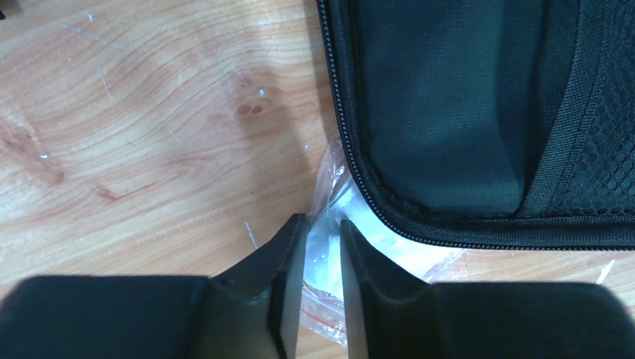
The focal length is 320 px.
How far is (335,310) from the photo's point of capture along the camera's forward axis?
17.0cm

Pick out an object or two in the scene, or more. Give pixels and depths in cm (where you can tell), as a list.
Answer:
- clear bag (420, 258)
- plastic bag (333, 196): 14.4 cm

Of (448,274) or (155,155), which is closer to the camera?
(155,155)

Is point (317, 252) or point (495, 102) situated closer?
point (495, 102)

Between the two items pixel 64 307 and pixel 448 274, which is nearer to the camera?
pixel 64 307

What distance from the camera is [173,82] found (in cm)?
12.2

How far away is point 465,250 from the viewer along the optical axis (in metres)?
0.166

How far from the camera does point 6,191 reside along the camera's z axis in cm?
13.3

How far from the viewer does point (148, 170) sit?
13.5cm

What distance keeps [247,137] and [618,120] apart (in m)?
0.124

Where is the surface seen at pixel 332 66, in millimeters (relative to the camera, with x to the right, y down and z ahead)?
(3, -41, 114)

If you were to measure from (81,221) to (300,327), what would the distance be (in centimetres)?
12.0

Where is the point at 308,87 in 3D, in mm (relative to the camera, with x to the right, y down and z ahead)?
(-6, -37, 127)

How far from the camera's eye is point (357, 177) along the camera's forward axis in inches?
5.01

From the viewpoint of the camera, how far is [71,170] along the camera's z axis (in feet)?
0.434

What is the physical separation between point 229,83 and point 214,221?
6.2 centimetres

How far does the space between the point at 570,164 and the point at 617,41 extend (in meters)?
0.036

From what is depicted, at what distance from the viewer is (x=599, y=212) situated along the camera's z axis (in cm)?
10.8
